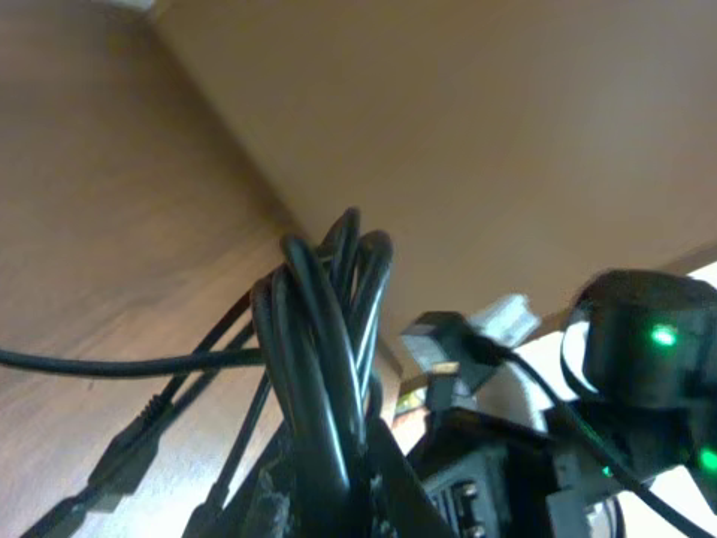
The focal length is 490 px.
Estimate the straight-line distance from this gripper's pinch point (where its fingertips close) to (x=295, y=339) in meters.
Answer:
0.025

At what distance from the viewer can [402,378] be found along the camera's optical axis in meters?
0.941

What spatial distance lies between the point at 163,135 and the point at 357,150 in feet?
1.051

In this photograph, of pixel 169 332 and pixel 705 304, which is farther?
pixel 169 332

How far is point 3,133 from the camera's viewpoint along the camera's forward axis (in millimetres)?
440

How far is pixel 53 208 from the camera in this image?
44.4 centimetres

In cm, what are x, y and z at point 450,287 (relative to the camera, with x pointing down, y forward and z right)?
(3.4, 88.2, 16.5)

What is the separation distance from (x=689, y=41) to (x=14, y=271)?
872mm

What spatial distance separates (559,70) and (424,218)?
1.001 feet

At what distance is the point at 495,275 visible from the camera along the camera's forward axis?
85.9 centimetres

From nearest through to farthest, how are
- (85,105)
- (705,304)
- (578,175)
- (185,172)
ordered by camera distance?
(705,304), (85,105), (185,172), (578,175)

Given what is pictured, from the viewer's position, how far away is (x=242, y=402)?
1.732ft

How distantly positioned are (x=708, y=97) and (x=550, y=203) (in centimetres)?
25.5

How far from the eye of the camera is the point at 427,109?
0.794 m

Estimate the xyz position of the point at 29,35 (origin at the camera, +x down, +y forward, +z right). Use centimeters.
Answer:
(-26.7, 53.6, -37.6)

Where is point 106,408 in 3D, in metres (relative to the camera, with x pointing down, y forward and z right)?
(0.115, 0.389, -0.207)

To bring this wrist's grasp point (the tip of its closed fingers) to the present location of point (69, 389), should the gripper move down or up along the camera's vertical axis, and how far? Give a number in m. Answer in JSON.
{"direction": "down", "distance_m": 0.060}

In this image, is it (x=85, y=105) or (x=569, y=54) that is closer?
(x=85, y=105)

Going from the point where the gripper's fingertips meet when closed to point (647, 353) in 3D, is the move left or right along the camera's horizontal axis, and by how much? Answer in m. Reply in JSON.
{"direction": "right", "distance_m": 0.148}

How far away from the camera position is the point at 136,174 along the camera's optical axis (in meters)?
0.572

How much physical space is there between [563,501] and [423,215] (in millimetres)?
662

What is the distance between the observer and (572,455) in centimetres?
22.3

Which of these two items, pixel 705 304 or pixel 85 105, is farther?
pixel 85 105

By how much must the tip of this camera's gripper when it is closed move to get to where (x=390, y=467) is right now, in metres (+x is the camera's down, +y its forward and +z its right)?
(-0.004, -0.023, 0.009)

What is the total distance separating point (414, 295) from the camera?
0.901m

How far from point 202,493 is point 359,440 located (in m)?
0.409

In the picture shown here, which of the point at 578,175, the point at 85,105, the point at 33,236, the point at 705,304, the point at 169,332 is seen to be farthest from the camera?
the point at 578,175
